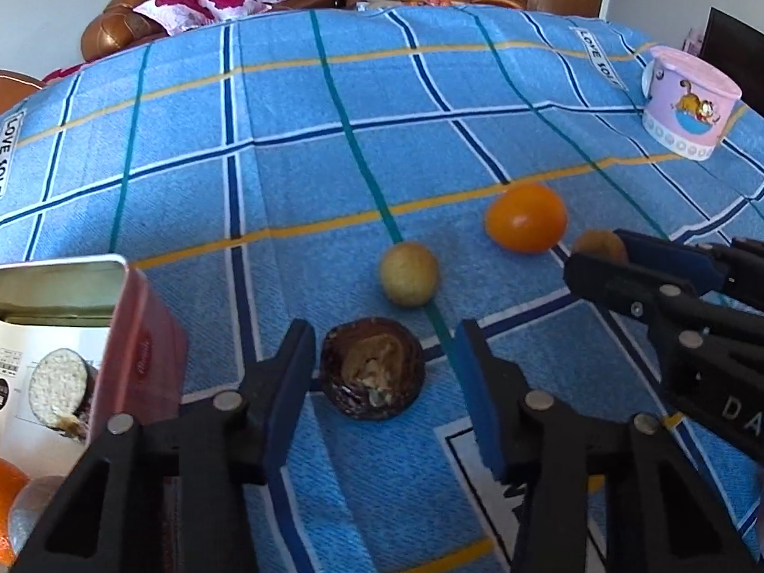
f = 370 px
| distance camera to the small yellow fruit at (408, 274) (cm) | 14.8 |
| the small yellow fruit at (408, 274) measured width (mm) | 25 |
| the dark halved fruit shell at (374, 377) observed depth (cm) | 11.2 |
